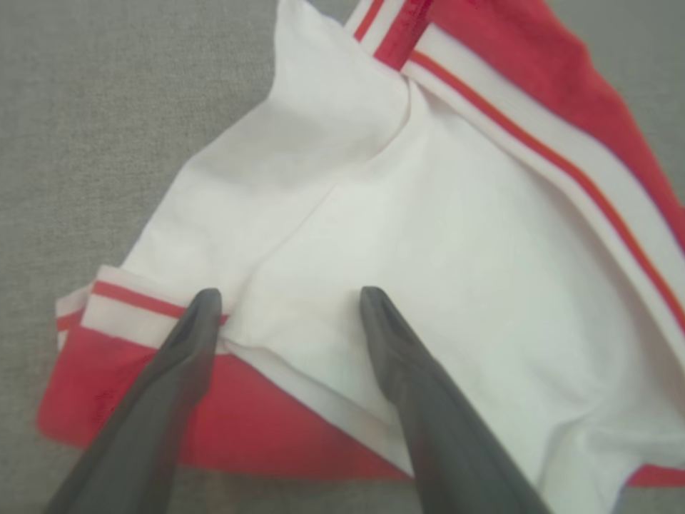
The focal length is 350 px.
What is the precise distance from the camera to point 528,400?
4.32 inches

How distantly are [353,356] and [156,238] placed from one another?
6.9 centimetres

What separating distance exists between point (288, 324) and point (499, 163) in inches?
3.83

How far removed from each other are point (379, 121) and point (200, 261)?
7.4 cm

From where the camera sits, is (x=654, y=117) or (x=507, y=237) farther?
(x=654, y=117)

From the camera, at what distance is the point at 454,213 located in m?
0.13

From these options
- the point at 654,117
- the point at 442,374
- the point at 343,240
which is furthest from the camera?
the point at 654,117

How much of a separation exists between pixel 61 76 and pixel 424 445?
0.601 feet

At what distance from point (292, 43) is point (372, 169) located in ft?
0.15

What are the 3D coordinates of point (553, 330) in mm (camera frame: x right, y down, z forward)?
(68, 24, 121)

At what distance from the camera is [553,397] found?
0.368 feet

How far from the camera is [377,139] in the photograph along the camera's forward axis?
0.12 meters

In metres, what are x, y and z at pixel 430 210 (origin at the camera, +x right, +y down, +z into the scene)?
(0.031, -0.016, 0.129)

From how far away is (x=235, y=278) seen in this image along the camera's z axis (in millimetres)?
105

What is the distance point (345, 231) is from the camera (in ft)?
0.39

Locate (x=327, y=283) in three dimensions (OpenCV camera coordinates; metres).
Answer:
(-0.005, 0.008, 0.110)

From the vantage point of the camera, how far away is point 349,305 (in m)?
0.11

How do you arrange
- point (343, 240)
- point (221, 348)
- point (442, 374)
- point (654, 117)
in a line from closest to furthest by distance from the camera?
point (442, 374), point (221, 348), point (343, 240), point (654, 117)

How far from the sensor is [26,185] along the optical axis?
10.7cm

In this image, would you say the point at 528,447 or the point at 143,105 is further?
the point at 143,105

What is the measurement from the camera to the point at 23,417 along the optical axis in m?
0.08

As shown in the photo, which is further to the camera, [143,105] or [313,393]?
[143,105]

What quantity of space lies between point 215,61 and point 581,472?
20.2cm
